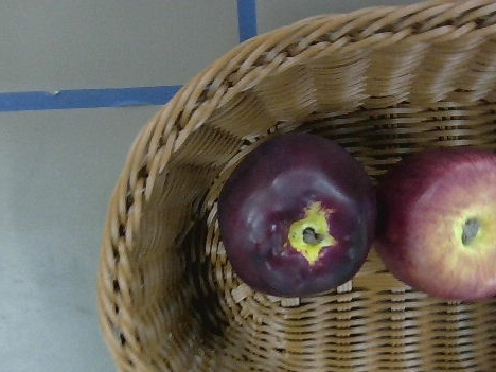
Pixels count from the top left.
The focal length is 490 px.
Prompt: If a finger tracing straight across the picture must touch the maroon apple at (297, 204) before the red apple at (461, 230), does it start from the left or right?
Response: left

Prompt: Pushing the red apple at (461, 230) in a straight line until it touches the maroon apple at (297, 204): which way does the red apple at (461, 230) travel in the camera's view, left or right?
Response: left

